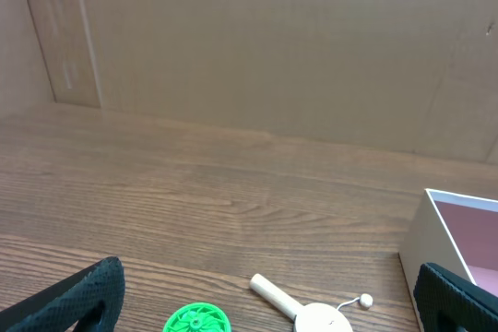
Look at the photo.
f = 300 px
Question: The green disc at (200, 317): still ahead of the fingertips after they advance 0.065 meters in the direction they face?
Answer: Yes.

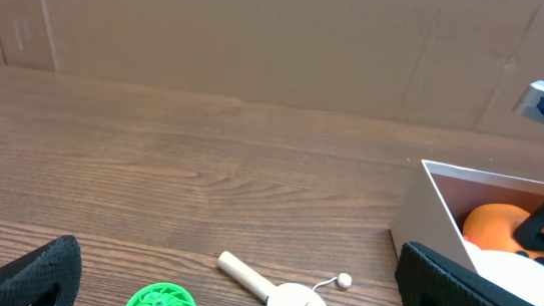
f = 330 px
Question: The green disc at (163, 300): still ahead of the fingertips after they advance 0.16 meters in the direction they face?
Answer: No.

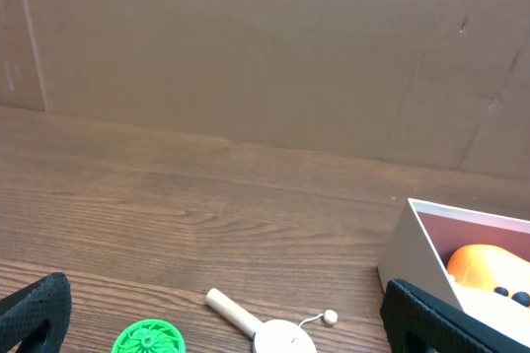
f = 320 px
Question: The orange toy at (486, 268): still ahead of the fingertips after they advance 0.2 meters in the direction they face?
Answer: No.

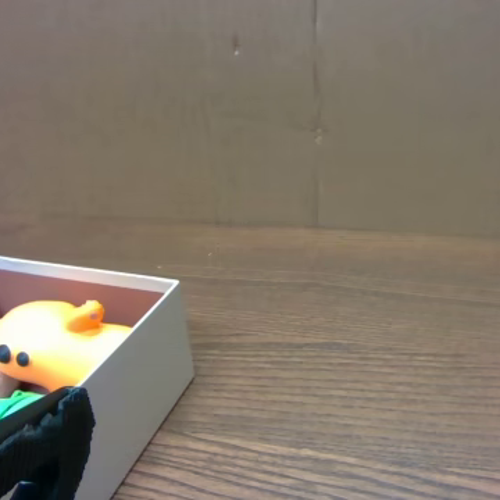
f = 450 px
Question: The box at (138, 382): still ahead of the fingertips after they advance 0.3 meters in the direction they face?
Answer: No.

